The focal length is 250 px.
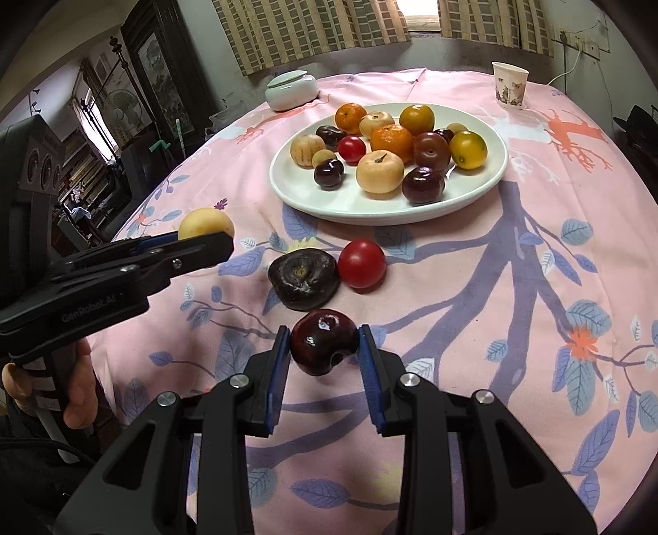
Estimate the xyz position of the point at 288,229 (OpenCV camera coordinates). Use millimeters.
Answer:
(-34, -37, 234)

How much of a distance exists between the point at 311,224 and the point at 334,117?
20.0 cm

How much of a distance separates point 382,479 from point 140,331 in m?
0.247

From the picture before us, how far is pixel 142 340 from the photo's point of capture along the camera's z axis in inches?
7.57

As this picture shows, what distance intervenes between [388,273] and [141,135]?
2.333m

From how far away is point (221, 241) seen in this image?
0.137 metres

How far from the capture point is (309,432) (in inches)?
4.72

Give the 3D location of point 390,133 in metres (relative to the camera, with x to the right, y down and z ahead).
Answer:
(0.064, -0.135, 0.221)

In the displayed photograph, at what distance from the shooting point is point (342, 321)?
11.9cm

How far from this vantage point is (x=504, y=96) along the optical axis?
28.6 cm

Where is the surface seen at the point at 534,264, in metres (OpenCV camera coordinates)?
(0.152, -0.003, 0.138)

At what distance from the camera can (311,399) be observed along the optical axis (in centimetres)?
13.4

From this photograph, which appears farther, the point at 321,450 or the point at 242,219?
the point at 242,219

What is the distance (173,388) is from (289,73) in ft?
2.258

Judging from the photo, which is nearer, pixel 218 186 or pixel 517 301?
pixel 517 301

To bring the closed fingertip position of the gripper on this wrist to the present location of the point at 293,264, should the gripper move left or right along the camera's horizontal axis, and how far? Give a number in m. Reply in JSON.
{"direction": "left", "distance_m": 0.024}

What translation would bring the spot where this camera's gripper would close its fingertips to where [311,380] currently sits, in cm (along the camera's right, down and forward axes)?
(-0.9, 3.0, 1.3)

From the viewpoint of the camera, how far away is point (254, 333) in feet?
0.568

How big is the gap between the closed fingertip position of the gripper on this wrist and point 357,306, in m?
0.044

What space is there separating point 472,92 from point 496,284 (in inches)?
18.62

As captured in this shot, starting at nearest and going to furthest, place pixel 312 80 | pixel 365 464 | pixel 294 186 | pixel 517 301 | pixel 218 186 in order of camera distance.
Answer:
pixel 365 464 < pixel 517 301 < pixel 294 186 < pixel 218 186 < pixel 312 80

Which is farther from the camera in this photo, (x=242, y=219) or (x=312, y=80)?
(x=312, y=80)

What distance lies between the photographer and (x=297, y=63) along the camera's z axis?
100.7 centimetres

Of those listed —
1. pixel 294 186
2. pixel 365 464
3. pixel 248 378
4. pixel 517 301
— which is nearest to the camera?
pixel 248 378

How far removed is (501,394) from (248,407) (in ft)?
0.420

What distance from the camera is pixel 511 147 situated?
0.221 metres

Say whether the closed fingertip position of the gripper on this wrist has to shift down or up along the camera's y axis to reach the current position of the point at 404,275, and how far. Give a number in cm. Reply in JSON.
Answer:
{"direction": "up", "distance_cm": 3.2}
